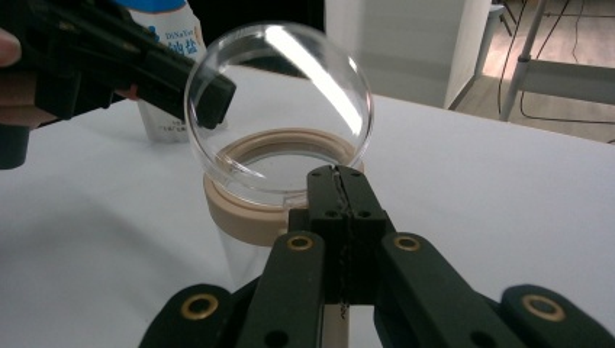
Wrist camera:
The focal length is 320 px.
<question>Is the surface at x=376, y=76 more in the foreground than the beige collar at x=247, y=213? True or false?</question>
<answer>False.</answer>
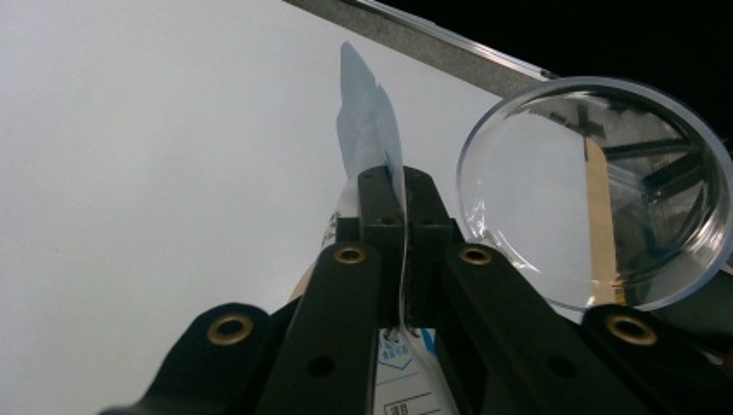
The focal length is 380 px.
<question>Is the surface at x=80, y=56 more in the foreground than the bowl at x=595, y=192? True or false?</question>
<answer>True.</answer>
